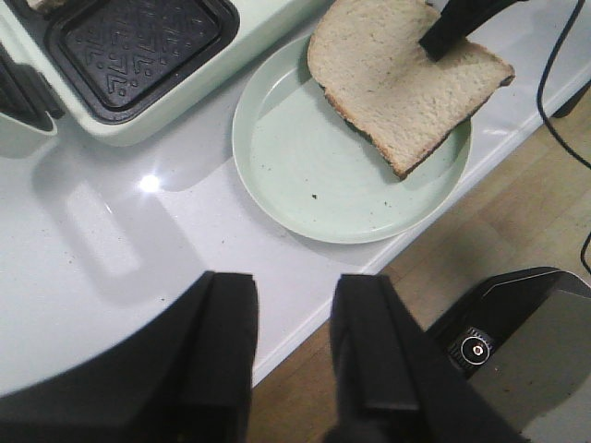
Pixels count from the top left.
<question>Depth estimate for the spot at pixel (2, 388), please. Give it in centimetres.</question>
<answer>35.2 cm</answer>
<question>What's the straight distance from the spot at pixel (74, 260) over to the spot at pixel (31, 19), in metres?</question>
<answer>0.199 m</answer>
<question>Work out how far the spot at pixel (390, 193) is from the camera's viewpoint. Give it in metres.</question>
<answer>0.352 m</answer>
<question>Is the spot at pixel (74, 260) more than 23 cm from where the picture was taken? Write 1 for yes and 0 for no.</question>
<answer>1</answer>
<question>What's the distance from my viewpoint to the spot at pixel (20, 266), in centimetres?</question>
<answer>37.7 cm</answer>
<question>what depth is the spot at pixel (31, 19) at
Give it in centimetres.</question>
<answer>37.3 cm</answer>
